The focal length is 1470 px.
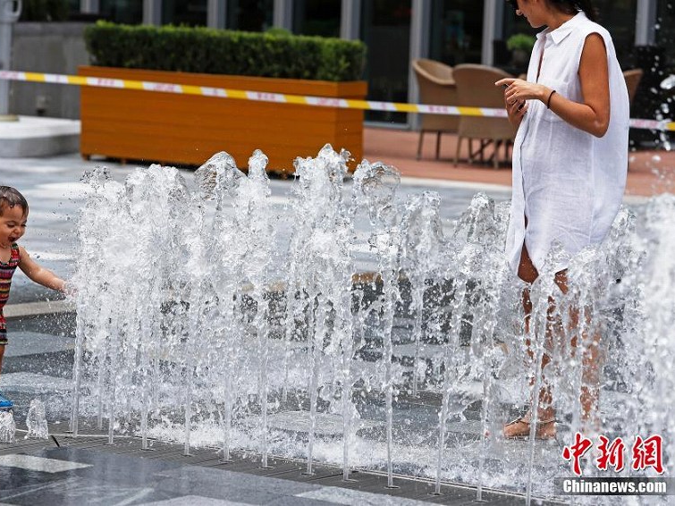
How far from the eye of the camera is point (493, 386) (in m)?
5.44

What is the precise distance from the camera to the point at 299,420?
5237 millimetres

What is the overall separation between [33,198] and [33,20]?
23.7 ft

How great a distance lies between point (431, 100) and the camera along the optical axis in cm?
1634

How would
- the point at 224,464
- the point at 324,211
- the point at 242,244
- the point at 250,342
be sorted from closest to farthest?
1. the point at 224,464
2. the point at 242,244
3. the point at 250,342
4. the point at 324,211

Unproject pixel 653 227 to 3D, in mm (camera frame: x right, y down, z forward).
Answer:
(882, -71, 4114)

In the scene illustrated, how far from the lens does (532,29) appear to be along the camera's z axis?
65.9 ft

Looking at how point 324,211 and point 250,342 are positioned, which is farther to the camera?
point 324,211

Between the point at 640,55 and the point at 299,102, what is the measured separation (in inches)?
216

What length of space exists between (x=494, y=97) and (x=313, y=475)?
36.4ft

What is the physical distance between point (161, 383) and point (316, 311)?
5.47 ft

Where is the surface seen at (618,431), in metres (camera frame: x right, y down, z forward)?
(0.96, 0.61, 5.02)

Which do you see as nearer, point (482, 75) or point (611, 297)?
point (611, 297)

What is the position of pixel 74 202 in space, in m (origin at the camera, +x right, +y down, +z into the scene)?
(-2.05, -0.39, 11.49)

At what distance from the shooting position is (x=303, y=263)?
5444mm

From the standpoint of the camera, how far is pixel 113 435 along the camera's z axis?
16.0 feet

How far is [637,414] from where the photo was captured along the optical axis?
506 centimetres

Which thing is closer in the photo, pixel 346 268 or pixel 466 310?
pixel 346 268

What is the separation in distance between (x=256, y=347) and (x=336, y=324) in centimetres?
94

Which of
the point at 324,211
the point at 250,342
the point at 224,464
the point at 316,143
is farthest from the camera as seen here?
the point at 316,143

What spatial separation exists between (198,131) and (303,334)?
301 inches

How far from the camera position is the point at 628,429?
4.94 metres

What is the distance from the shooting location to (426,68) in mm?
17495
